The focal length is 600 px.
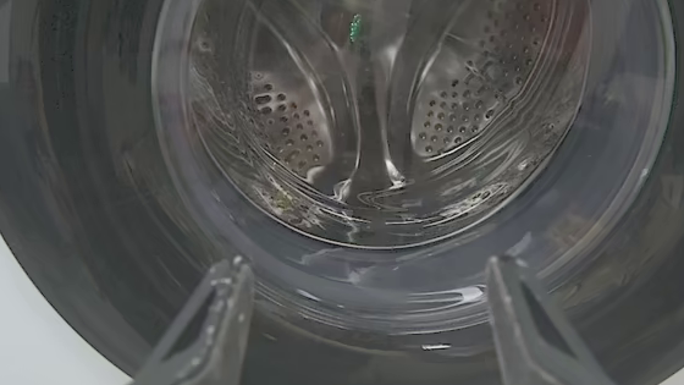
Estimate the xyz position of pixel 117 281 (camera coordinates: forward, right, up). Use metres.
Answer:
(0.388, -0.143, -0.058)

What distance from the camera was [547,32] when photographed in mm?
389

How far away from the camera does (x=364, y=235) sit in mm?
464

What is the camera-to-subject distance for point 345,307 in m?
0.444

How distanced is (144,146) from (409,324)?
221mm

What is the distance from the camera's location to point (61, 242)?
0.371m

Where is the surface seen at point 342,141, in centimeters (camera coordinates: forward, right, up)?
(44.5, 0.1, 3.7)

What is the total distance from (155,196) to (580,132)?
286mm

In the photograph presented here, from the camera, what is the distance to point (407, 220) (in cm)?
46.3

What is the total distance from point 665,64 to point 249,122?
0.268m

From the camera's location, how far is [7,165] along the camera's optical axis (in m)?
0.347

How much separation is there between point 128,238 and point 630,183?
1.061 ft

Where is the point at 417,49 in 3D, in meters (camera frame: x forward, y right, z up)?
(0.412, 0.051, 0.096)

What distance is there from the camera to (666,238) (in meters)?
0.374

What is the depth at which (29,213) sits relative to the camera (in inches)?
14.17

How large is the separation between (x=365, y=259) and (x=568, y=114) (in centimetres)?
18.1

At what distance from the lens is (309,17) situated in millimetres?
399

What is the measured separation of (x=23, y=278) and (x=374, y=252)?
0.245 metres
